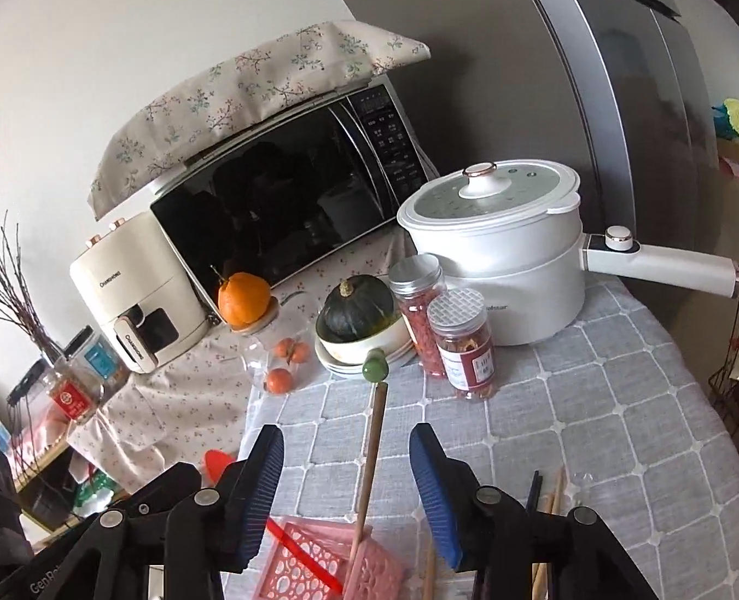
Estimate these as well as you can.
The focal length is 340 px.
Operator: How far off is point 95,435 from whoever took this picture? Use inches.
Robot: 20.5 in.
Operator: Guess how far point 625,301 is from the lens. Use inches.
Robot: 14.1 in.
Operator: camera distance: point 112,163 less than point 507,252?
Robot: No.
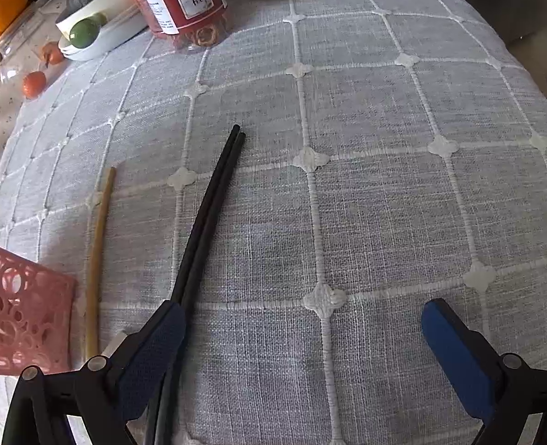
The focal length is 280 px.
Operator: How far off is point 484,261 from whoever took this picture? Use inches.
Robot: 4.0 in.
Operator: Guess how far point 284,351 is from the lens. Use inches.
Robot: 4.3 in.
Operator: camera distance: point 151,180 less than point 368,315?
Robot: No.
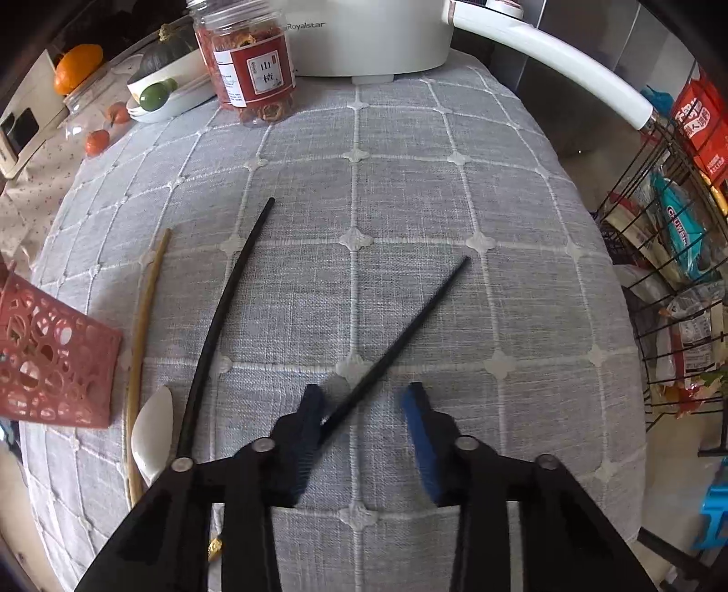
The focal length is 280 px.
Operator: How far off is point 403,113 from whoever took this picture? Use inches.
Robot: 7.1 in.
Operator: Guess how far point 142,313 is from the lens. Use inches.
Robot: 5.2 in.
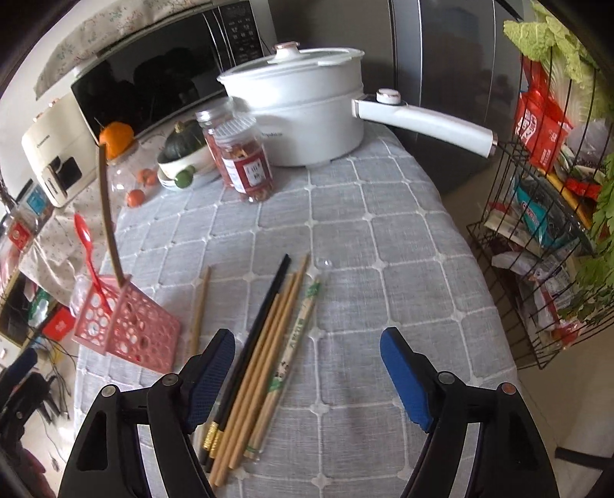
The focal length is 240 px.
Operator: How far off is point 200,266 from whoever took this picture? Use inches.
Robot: 11.0 in.
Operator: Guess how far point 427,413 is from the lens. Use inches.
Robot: 2.4 in.
